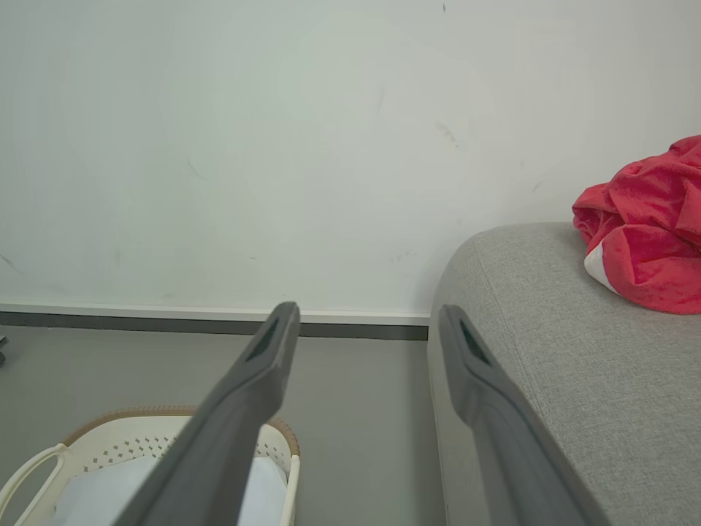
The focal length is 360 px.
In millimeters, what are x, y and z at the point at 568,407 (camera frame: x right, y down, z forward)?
(152, 100, 230)

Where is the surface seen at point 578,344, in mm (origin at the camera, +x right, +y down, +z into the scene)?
(182, 64, 267)

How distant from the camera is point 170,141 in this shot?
0.619m

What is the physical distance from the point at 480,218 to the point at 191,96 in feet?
1.662

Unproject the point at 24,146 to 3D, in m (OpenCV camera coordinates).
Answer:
(-0.567, -0.203, 0.647)

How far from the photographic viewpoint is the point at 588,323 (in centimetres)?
28.1

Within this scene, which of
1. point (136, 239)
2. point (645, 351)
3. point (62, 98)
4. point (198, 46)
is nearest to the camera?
point (645, 351)

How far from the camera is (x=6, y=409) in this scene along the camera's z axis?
2.125ft

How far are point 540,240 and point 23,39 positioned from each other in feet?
2.625

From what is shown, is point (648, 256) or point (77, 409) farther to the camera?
point (77, 409)

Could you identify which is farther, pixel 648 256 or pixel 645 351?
pixel 648 256

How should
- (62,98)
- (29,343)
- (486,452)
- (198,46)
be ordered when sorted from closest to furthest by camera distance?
(486,452)
(198,46)
(62,98)
(29,343)

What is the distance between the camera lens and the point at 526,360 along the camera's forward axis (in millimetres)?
280

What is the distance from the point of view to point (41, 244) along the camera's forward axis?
749 millimetres

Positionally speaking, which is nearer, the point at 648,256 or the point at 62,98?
the point at 648,256

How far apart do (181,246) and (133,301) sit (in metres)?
0.202

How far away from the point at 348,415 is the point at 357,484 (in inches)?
4.96

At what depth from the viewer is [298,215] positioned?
0.658m

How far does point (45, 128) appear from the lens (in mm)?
628

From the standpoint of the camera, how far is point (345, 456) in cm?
54.3

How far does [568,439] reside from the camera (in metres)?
0.213

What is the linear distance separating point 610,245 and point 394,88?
38.0 centimetres

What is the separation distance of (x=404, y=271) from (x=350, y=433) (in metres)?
0.311
